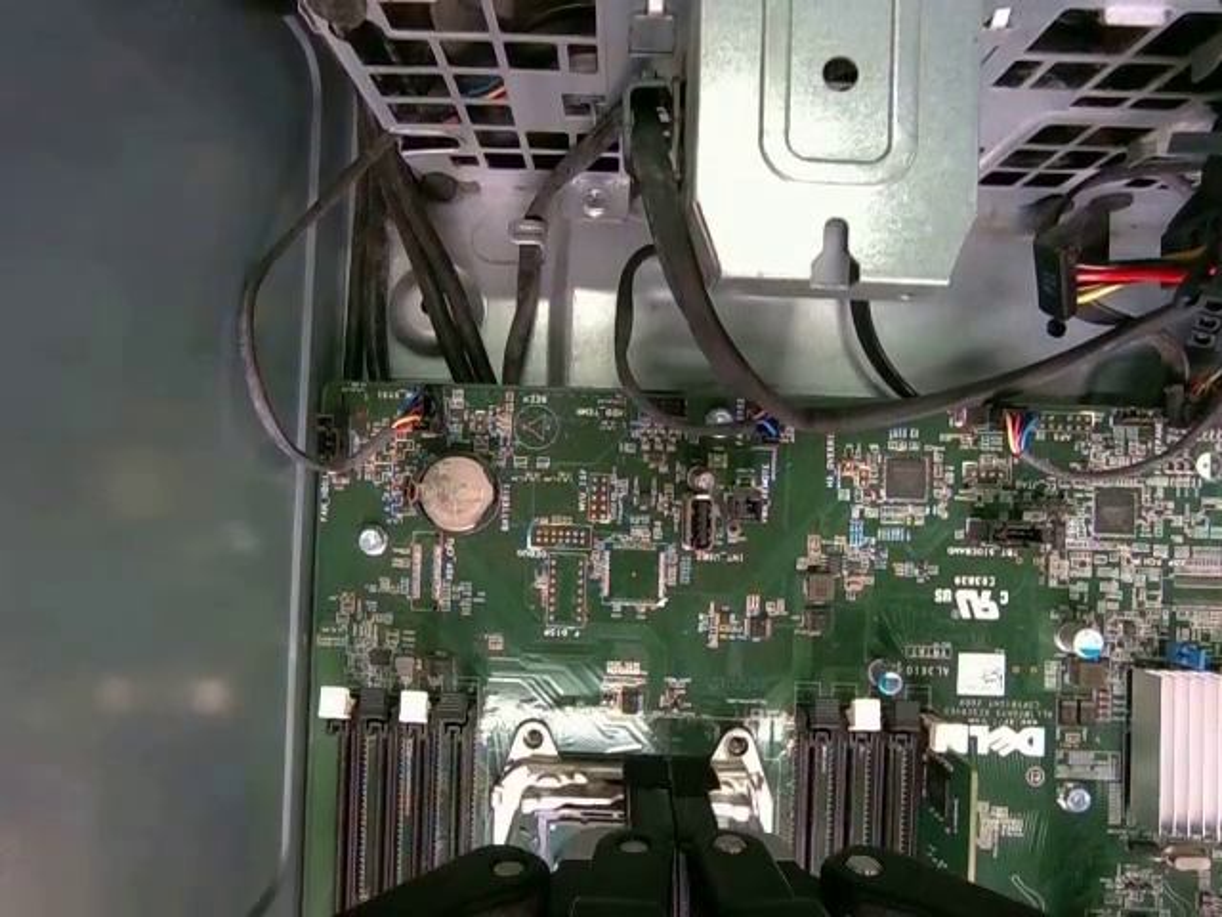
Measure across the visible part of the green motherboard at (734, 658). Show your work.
Actual span ~ 24.1 cm
Opposite edges: (312, 649), (1206, 669)
Apparent span = sqrt((1206 - 312)**2 + (669 - 649)**2) = 894 px
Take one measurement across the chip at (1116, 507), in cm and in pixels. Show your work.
Actual span ~ 1.3 cm
Opposite edges: (1116, 488), (1116, 535)
Apparent span = 535 - 488 = 47 px
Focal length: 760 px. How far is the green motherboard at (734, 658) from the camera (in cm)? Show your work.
Depth = focal length * actual span / apparent span = 760 * 24.1 / 894 = 20.5 cm
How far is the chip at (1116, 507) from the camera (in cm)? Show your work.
Depth = focal length * actual span / apparent span = 760 * 1.3 / 47 = 21.0 cm
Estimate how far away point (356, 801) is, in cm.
20.3
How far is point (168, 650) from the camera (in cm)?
14.7
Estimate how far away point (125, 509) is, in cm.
13.2
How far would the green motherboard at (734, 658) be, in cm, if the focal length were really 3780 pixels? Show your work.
Depth = focal length * actual span / apparent span = 3780 * 24.1 / 894 = 101.9 cm
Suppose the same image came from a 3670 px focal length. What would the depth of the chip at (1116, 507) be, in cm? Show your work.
Depth = focal length * actual span / apparent span = 3670 * 1.3 / 47 = 101.5 cm
